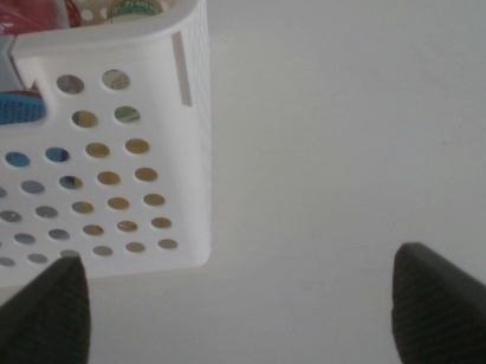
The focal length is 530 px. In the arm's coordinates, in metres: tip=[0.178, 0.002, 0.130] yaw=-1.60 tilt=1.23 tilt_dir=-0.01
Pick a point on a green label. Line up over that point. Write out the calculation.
Green label: at (133, 6)
Where the gripper would land: below the picture
Gap right in the picture ≈ -0.069 m
Gap up in the picture ≈ 0.271 m
Picture right, in the arm's axes = (cos(yaw), sin(yaw)) = (cos(-1.60), sin(-1.60)) = (-0.029, -1.000)
Picture up, in the arm's axes = (-sin(yaw), cos(yaw)) = (1.000, -0.029)
Move = gap right × picture right + gap up × picture up = -0.069 × (-0.029, -1.000) + 0.271 × (1.000, -0.029) = (0.273, 0.061) m
Target = tip + move = (0.178, 0.002) + (0.273, 0.061) = (0.451, 0.063) m
Distance to move = √(0.273² + 0.061²) = 0.280 m
Lined up before the move (within 0.02 m)? 0.280 ≥ 0.02, so no
